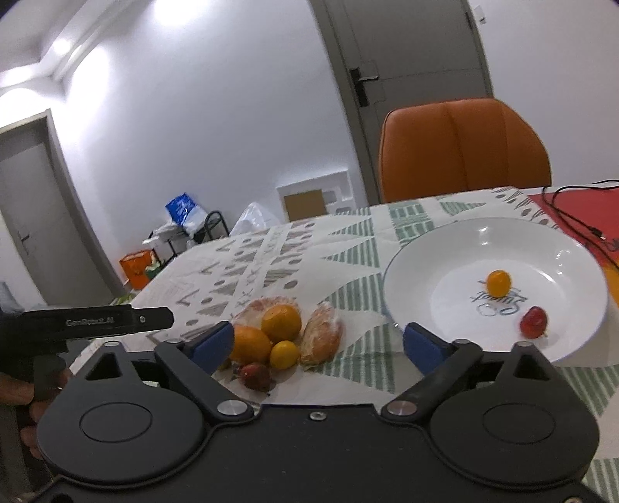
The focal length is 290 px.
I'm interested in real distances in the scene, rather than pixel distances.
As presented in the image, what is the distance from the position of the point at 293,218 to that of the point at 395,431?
178.1 centimetres

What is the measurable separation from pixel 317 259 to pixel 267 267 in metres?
0.072

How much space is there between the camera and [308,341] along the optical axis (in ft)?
0.802

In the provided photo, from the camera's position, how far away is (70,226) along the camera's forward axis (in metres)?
1.918

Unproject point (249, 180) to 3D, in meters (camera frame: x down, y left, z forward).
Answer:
(-0.490, 0.445, 1.796)

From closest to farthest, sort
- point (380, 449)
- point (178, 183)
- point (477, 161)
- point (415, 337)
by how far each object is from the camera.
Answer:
point (380, 449) → point (415, 337) → point (477, 161) → point (178, 183)

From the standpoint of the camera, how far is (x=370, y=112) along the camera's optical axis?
1458 millimetres

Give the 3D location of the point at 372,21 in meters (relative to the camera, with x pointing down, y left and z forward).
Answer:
(-1.287, -0.299, 1.179)

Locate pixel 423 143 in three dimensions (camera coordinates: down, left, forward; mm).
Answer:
(-276, -260, 643)

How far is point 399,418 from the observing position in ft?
0.173

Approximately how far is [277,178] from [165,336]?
5.106 feet

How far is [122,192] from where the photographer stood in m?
2.008

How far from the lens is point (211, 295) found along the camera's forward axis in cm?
38.4

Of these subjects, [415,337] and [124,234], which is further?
[124,234]

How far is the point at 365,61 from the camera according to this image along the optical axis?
1314mm

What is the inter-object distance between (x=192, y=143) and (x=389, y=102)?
1.286 metres

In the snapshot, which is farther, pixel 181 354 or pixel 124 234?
pixel 124 234

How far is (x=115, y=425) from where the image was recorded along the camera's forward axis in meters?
0.041

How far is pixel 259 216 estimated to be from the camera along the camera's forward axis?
169.1cm

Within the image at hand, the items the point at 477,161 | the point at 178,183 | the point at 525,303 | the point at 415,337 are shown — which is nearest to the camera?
the point at 415,337

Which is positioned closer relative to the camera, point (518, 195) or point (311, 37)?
point (518, 195)

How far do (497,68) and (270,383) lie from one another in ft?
5.557

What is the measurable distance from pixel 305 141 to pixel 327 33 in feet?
2.220
